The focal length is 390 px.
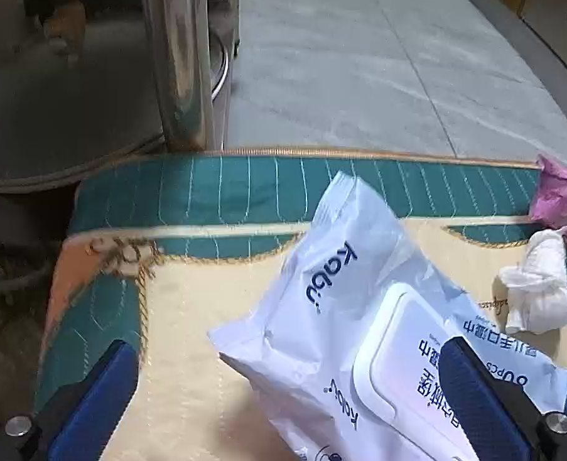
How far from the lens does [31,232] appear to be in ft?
1.125

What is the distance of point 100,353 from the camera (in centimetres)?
18.6

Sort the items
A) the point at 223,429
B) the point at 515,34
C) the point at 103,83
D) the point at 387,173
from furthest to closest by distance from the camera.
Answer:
the point at 515,34, the point at 103,83, the point at 387,173, the point at 223,429

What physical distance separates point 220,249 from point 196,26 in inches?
5.29

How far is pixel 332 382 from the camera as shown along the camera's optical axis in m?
0.125

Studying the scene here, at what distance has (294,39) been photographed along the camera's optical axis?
83.0cm

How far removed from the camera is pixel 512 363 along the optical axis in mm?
168

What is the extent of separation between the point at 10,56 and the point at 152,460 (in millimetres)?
503

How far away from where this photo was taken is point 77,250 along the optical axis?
0.724 feet

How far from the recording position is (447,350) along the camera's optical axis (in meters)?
0.101

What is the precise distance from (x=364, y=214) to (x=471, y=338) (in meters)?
0.089

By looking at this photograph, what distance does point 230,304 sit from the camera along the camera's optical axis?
0.210 metres

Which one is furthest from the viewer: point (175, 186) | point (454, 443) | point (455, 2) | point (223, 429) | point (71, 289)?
point (455, 2)

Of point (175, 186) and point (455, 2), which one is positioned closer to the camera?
point (175, 186)

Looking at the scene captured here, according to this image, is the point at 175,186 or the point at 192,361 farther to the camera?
the point at 175,186

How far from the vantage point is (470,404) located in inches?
3.25

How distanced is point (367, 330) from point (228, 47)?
596 millimetres

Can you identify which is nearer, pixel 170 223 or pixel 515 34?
pixel 170 223

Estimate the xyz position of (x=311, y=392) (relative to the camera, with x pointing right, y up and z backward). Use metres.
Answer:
(0.009, -0.052, -0.117)

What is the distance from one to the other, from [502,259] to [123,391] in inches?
9.73

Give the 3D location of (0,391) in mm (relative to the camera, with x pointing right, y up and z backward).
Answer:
(-285, -159, -286)

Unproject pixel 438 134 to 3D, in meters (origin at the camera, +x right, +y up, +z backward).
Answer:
(0.288, 0.179, -0.666)

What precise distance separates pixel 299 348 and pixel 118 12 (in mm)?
510
